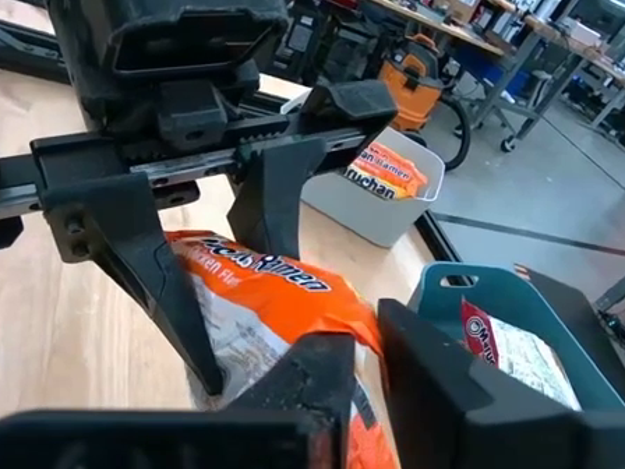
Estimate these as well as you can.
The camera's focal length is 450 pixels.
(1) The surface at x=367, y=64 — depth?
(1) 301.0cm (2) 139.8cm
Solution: (1)
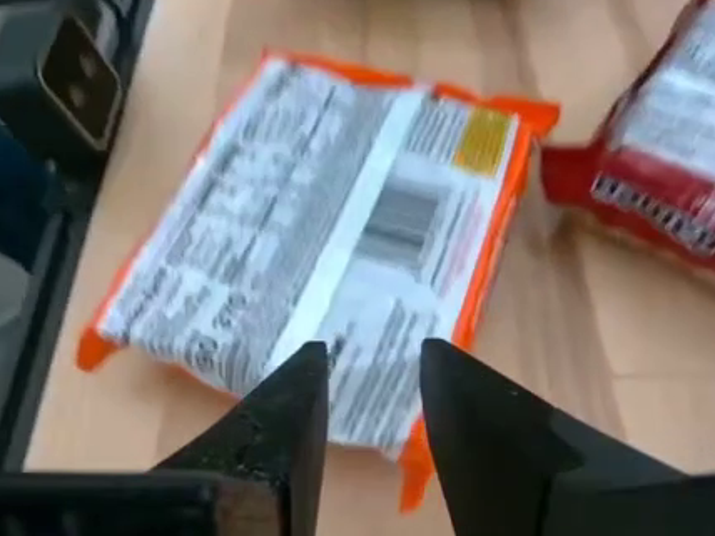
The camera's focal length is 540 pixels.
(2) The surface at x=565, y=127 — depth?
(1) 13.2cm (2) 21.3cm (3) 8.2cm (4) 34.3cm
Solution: (2)
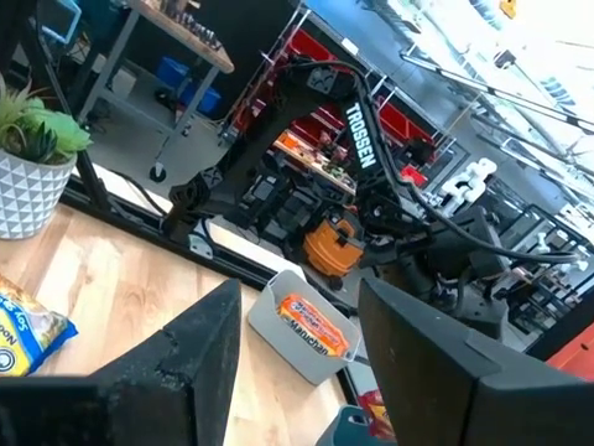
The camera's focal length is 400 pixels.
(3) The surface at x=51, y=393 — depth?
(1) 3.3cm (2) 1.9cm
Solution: (1)
